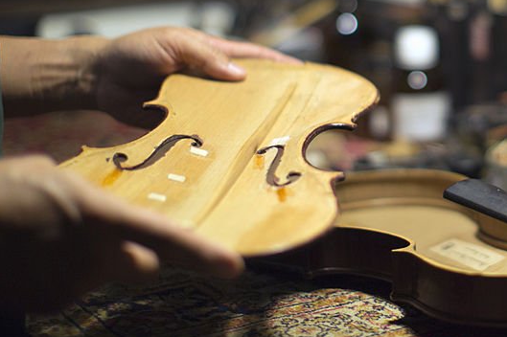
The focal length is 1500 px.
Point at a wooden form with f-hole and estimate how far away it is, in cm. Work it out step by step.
Pixel: (238, 153)
Edge pixels: (64, 165), (374, 101)
Apparent span = sqrt((374 - 64)**2 + (165 - 101)**2) = 317 px
Actual span ~ 23.0 cm
Distance = focal length * actual span / apparent span = 1500 * 23.0 / 317 = 108.8 cm
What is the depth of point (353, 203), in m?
1.33
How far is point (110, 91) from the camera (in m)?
1.32
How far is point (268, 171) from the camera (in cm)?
107.4
